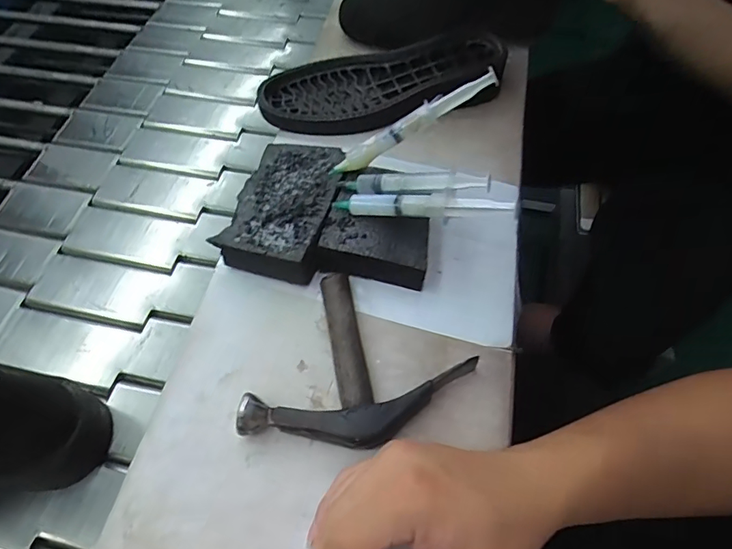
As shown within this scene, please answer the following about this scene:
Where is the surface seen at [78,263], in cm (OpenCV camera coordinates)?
(-28.9, -1.1, 48.3)

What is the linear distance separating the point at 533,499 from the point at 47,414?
0.327 meters

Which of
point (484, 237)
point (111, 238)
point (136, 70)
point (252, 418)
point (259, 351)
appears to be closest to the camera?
point (252, 418)

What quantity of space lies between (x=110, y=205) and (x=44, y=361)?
0.182 m

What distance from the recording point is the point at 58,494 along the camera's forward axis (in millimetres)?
366

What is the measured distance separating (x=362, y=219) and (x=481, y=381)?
0.157 meters

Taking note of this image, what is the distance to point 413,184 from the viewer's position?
0.385 metres

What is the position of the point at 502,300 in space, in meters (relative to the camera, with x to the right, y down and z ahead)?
(0.115, 0.021, 0.402)

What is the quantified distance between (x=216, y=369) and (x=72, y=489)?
0.148 m

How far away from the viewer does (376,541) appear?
232mm

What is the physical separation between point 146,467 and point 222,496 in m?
0.057

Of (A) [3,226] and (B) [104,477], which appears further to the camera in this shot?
(A) [3,226]

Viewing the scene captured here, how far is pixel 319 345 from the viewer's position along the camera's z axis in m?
0.371

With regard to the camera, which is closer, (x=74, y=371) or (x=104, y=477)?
(x=104, y=477)

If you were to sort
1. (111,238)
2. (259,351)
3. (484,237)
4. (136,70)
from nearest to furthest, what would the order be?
(259,351)
(484,237)
(111,238)
(136,70)

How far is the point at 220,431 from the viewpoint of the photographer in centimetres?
33.5

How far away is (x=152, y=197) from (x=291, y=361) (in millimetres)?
284

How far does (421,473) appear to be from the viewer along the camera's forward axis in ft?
0.801

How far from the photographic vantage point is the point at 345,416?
31.6 cm

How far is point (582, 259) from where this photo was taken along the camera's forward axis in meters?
0.769

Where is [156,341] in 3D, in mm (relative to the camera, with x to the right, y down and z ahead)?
(-190, 61, 434)

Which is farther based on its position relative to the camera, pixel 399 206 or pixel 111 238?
pixel 111 238

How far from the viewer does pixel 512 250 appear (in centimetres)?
41.2
